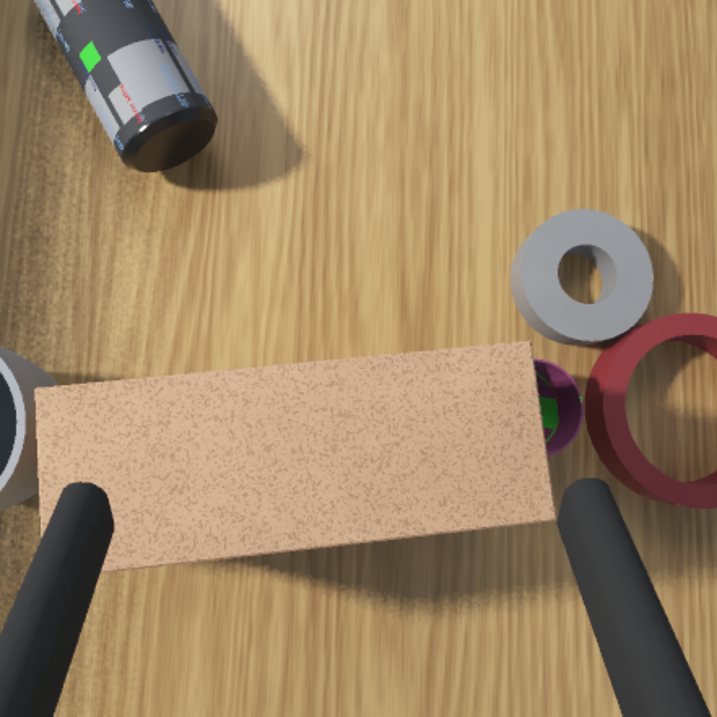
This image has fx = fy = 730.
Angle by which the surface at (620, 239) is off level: 0°
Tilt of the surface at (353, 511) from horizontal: 0°
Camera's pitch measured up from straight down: 8°
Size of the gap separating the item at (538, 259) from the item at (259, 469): 4.7 centimeters
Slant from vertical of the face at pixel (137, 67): 87°
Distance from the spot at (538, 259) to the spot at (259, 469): 20.1 centimeters
